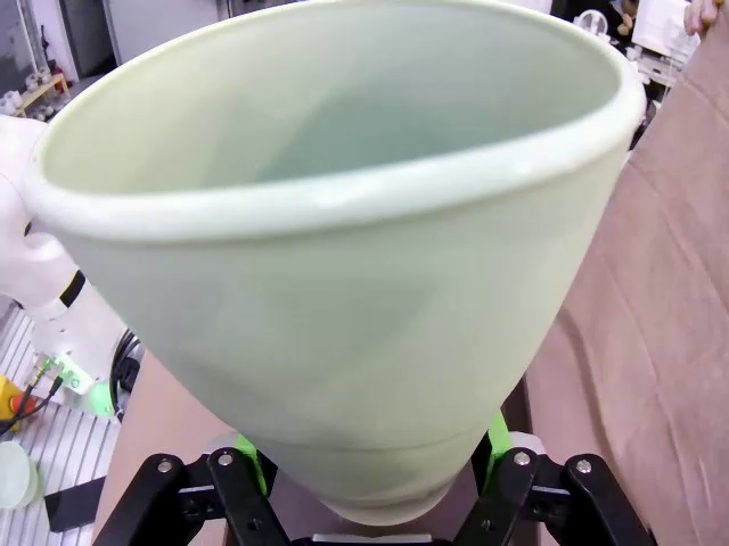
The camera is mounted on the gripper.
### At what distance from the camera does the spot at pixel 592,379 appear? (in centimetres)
43.3cm

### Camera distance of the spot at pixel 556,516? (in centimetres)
8.6cm

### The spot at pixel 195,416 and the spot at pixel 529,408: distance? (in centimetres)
35.6cm

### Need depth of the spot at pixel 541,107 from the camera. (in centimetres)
8.3cm

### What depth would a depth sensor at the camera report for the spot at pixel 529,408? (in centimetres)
40.0cm

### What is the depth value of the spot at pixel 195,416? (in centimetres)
40.2cm

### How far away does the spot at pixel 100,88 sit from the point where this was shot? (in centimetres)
7.1cm

